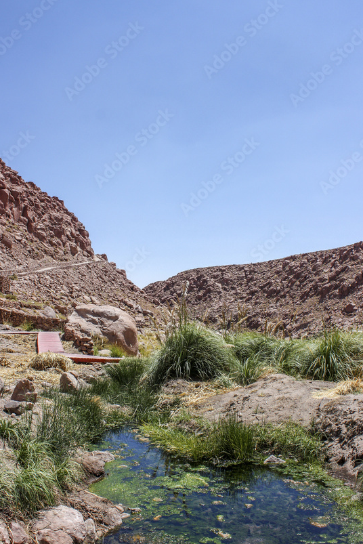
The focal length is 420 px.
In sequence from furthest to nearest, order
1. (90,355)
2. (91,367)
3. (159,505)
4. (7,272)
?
1. (7,272)
2. (90,355)
3. (91,367)
4. (159,505)

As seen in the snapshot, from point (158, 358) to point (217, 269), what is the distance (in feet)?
194

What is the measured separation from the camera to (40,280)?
37556 mm

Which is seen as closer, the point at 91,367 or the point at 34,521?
the point at 34,521

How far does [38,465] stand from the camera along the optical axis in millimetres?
3926

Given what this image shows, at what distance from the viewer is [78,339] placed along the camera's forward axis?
14.8 metres

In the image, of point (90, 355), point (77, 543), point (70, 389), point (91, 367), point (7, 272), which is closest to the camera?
point (77, 543)

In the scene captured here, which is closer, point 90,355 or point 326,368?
point 326,368

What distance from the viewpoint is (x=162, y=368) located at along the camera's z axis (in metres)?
8.82

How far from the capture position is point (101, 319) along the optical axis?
1628 cm

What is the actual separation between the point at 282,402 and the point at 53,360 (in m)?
5.72

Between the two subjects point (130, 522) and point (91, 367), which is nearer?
point (130, 522)

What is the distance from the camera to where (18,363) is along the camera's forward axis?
978cm

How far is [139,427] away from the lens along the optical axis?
22.9 feet

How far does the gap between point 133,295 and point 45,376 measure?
42.4 meters

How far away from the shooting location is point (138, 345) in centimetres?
1730

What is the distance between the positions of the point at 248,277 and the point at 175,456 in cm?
5765

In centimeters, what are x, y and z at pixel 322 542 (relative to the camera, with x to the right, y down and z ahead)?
(117, 225, 344)

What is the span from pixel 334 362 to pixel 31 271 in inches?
1373

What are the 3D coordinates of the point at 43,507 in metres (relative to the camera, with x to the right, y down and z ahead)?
(-1.21, 2.05, 3.56)

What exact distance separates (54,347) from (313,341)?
797 cm

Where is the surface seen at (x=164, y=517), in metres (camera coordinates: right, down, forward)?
(-0.16, 2.31, 3.87)

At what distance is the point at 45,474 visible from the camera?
3776 millimetres
